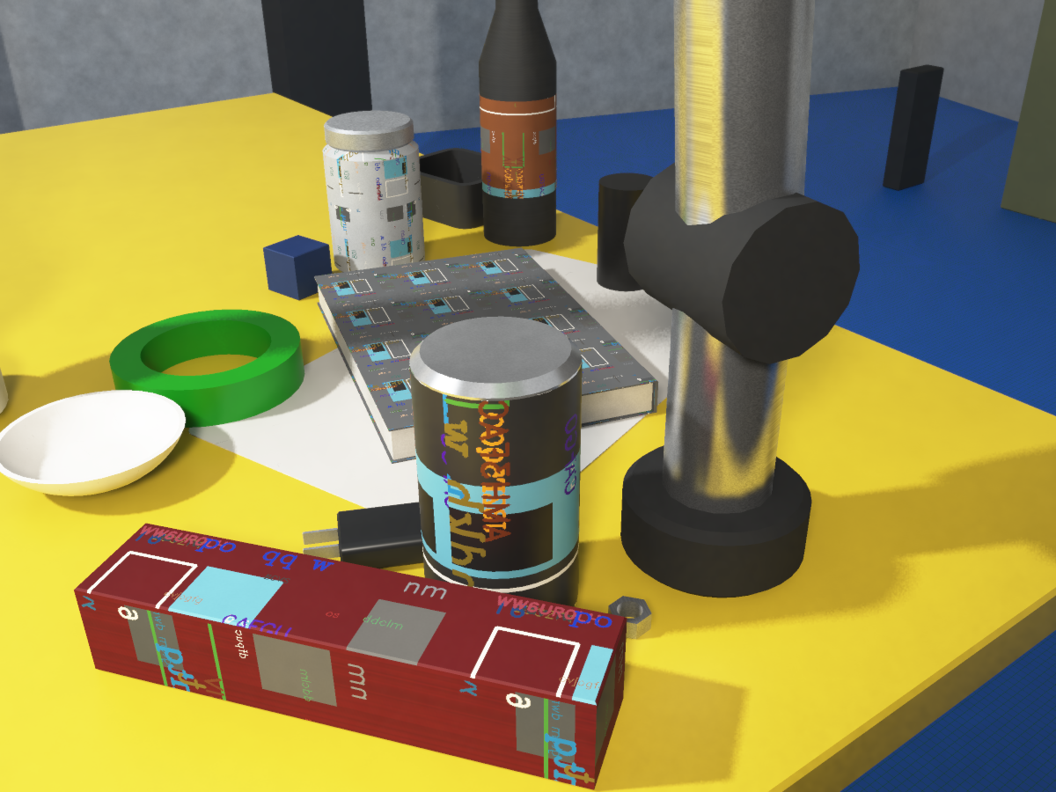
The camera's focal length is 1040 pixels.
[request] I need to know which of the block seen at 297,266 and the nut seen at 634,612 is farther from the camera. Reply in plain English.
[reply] The block, I'd say.
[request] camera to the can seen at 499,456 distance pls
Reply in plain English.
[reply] Estimated at 15.1 inches.
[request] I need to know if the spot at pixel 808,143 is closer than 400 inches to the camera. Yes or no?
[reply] yes
